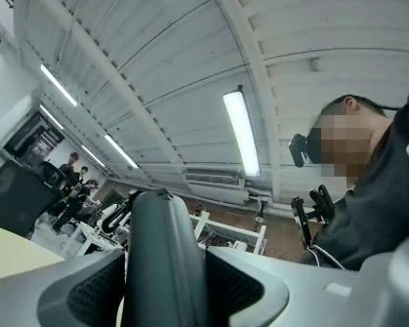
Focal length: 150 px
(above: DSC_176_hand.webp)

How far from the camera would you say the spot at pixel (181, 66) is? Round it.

5 ft.

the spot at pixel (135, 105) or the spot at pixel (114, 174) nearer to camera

The spot at pixel (135, 105).

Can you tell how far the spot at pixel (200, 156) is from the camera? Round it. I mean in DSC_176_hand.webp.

10 ft.

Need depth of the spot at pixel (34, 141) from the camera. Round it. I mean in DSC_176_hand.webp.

9 ft.

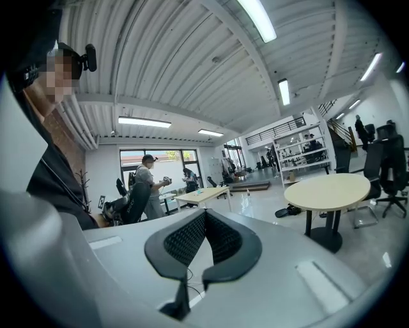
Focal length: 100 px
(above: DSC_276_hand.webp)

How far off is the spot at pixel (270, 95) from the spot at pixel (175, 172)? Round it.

15 ft.

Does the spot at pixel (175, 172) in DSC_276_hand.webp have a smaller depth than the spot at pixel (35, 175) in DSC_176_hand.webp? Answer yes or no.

No.

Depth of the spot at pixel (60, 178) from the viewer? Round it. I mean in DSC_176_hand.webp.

3 ft.

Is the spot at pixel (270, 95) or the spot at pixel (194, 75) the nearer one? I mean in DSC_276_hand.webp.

The spot at pixel (194, 75).

